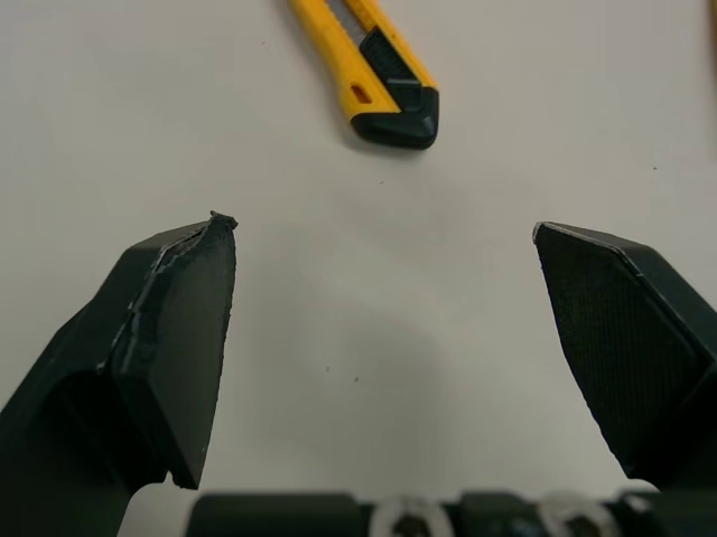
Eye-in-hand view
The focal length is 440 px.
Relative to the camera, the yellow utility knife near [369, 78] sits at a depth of 6 in.
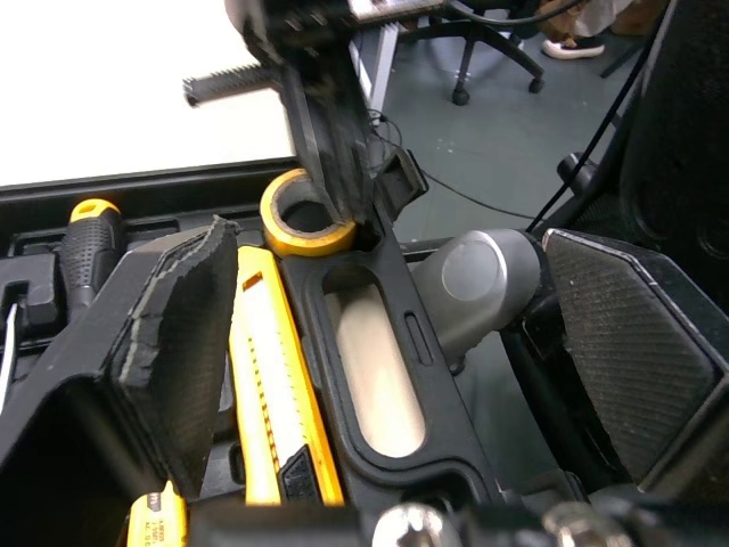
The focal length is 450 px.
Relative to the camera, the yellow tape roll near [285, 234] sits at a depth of 9 in.
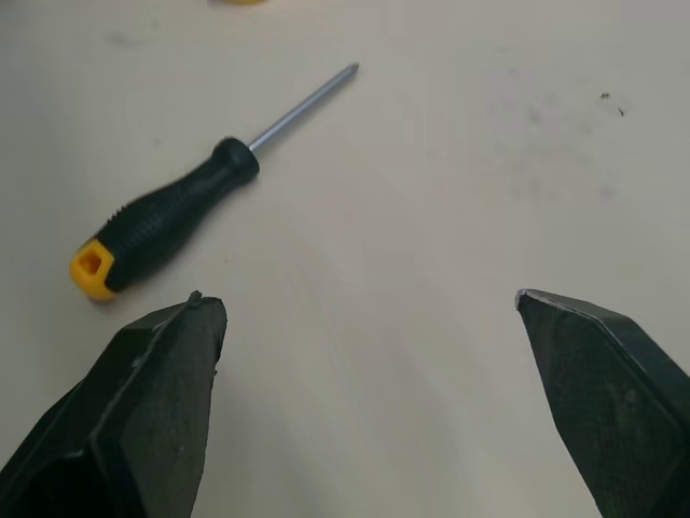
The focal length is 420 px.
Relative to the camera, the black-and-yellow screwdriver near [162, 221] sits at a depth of 6 in.
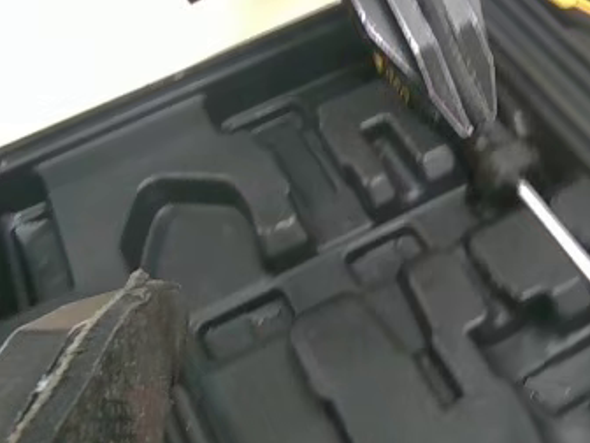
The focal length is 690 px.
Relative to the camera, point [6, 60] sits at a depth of 13 in.
